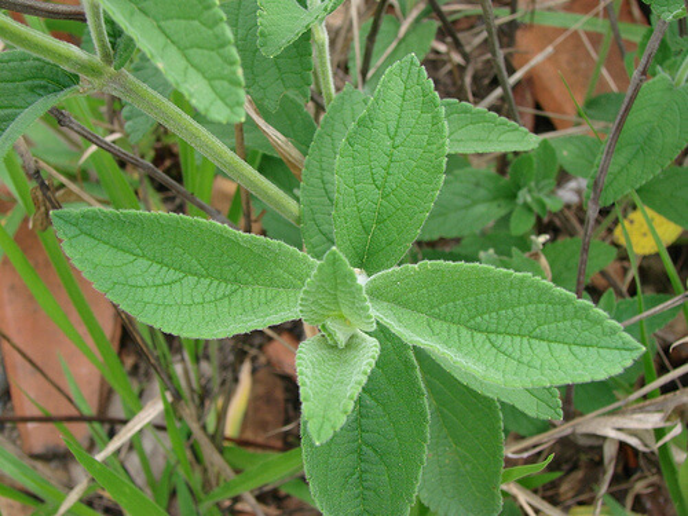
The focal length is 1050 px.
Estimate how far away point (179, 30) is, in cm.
24.5
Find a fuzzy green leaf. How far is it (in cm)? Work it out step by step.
Location: (501, 325)
Endpoints: (366, 286), (633, 358)
Span in pixels = √((633 - 366)² + (358 - 286)²) = 277 px
True span ≈ 7.3 cm
Depth = focal length × true span / span in pixels = 1050 × 7.3 / 277 = 27.7 cm
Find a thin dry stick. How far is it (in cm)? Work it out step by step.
Location: (611, 146)
Endpoints: (575, 292), (658, 19)
Span in pixels = √((658 - 575)² + (292 - 19)²) = 285 px
True span ≈ 9.2 cm
Depth = focal length × true span / span in pixels = 1050 × 9.2 / 285 = 33.9 cm
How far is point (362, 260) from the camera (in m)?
0.312
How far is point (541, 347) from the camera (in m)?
0.271
